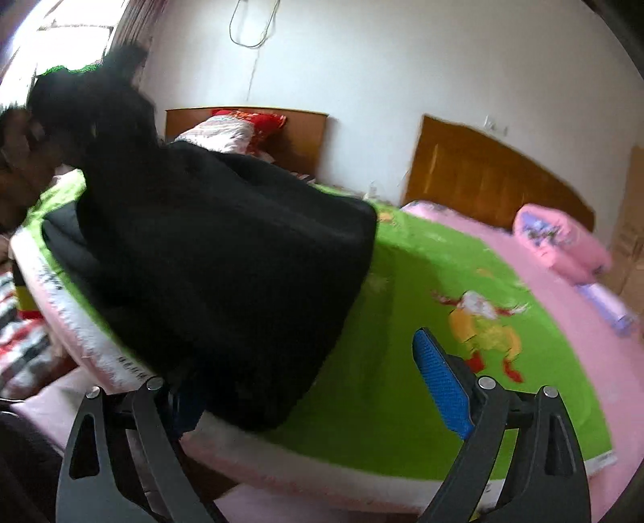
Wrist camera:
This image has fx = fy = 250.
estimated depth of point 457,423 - 0.2 feet
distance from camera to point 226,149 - 3.7 feet
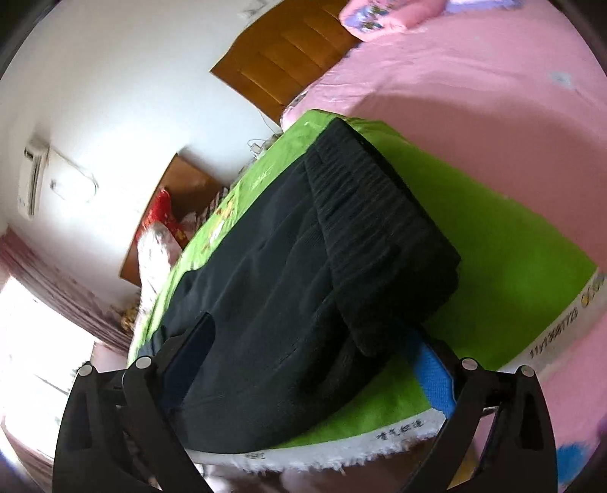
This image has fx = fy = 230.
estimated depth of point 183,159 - 4.7 feet
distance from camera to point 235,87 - 3.8 feet
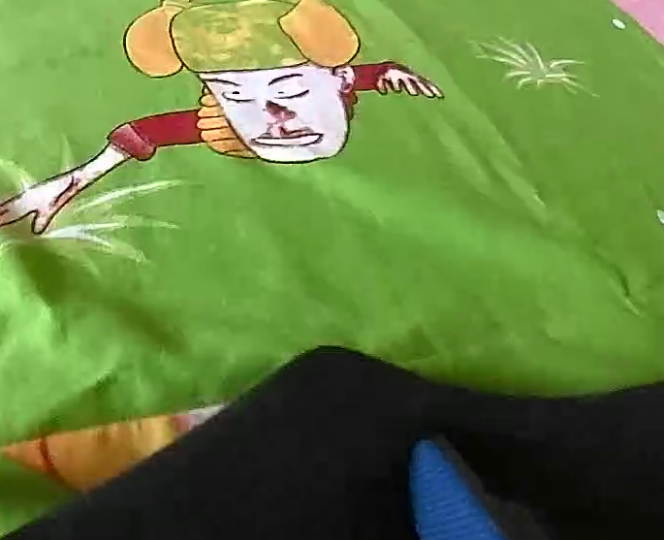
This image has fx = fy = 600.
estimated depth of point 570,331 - 0.5 feet
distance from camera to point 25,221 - 0.5 feet
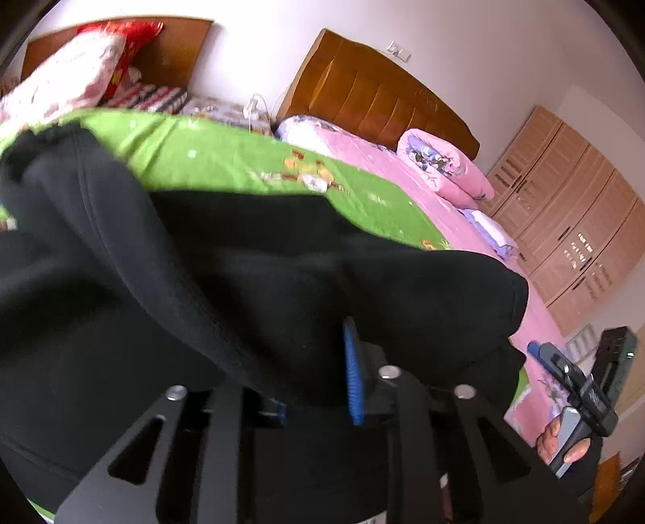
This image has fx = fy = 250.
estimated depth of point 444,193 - 4.2 feet
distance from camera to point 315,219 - 0.8 feet
